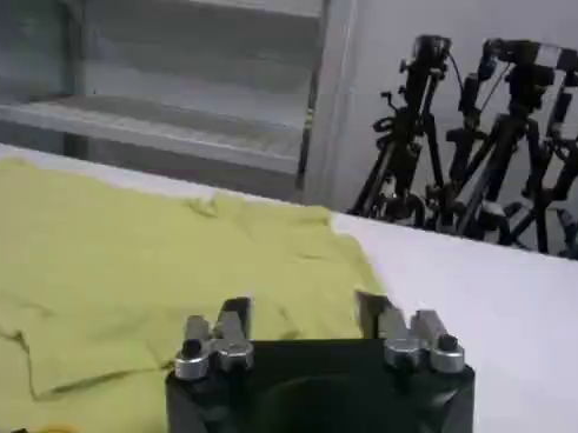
the point at column 141, row 397 depth (from camera)	21.9 cm.
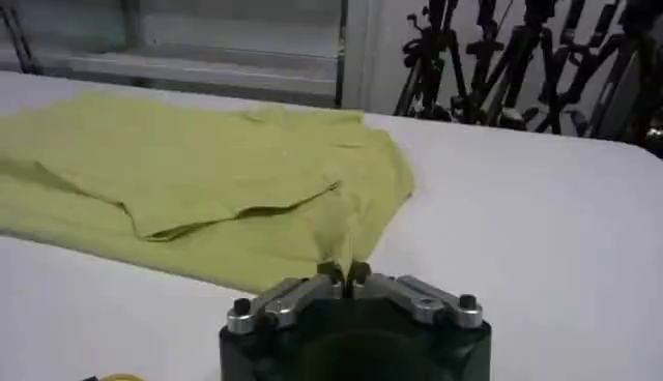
the point at column 637, row 319 depth (from camera)	22.1 cm.
